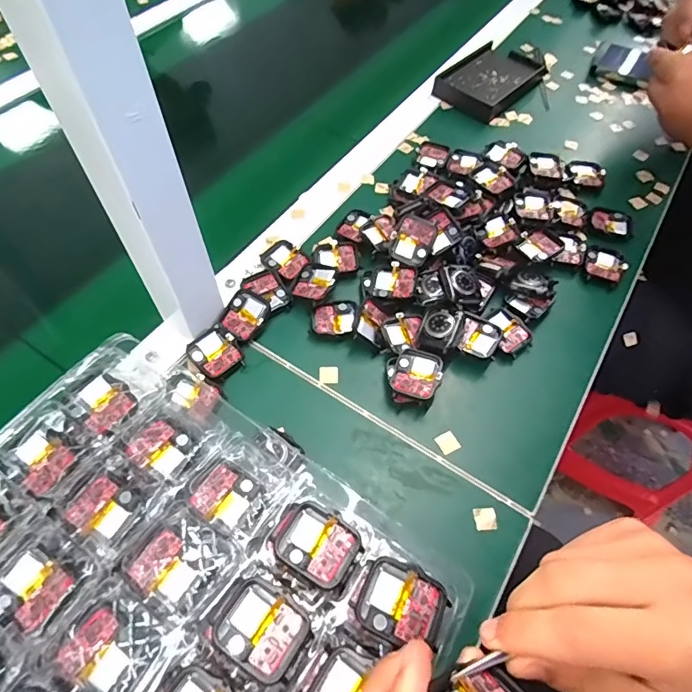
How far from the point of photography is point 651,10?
763 mm

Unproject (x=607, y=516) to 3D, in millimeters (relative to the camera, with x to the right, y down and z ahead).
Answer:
(587, 383, 1062)

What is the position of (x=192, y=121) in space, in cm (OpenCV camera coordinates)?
(-39.1, -57.4, 121.2)

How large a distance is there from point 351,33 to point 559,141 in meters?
1.28

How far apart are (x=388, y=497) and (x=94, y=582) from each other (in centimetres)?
19.3

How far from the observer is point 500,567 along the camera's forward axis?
1.072 feet

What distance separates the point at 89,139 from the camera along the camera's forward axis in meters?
0.26

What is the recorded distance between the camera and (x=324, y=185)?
0.53 meters

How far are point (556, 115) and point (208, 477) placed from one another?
61.8 centimetres

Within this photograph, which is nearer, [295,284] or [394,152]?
[295,284]

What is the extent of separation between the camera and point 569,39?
73.5cm

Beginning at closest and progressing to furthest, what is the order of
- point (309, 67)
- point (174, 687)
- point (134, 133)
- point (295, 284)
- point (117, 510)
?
1. point (174, 687)
2. point (134, 133)
3. point (117, 510)
4. point (295, 284)
5. point (309, 67)

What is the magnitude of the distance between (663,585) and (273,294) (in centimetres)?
34.5

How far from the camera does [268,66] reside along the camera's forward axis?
179.9 cm

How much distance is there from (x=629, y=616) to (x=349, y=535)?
0.14 metres

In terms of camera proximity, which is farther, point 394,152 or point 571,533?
point 571,533

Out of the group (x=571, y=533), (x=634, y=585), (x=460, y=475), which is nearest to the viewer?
(x=634, y=585)

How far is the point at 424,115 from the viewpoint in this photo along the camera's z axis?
0.61 metres

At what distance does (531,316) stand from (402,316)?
0.12m

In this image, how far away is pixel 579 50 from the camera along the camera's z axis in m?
0.71

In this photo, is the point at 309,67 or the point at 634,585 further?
the point at 309,67

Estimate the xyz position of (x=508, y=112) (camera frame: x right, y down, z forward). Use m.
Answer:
(0.211, -0.303, 0.614)

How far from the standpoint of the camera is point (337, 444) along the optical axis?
0.37 metres
